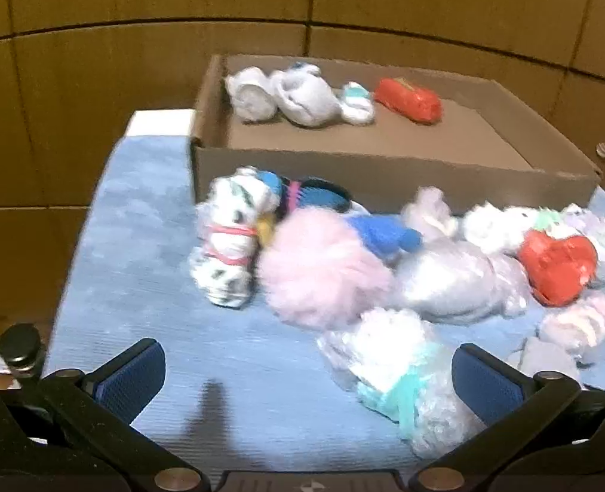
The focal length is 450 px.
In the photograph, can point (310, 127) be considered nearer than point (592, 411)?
No

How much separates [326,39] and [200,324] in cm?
32.7

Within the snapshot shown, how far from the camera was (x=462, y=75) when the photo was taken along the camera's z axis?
0.45 meters

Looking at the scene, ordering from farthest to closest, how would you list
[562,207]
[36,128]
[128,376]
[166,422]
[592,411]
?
[36,128] → [562,207] → [166,422] → [128,376] → [592,411]

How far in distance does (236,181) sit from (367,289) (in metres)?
0.08

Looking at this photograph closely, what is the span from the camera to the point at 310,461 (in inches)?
6.83

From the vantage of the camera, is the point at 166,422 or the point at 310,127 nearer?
the point at 166,422

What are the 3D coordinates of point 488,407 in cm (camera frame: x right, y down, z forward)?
(5.0, 4.4, 10.8)

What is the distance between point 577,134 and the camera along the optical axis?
52.4 cm

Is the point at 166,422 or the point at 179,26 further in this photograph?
the point at 179,26

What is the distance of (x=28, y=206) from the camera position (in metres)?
0.51

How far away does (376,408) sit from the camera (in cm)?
18.6

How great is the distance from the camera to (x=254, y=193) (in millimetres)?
214

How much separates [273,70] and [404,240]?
28.6cm

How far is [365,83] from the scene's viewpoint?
447 millimetres

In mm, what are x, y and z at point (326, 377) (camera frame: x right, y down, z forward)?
(11, 63, 207)

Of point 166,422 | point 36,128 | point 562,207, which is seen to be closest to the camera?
point 166,422

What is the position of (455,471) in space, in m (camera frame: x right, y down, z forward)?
(0.024, 0.036, 0.061)

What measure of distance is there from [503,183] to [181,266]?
0.721 ft

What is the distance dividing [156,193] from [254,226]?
12.0cm

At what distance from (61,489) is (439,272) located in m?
0.20

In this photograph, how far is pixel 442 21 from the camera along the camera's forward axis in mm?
405

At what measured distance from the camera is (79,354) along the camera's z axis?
0.20 m
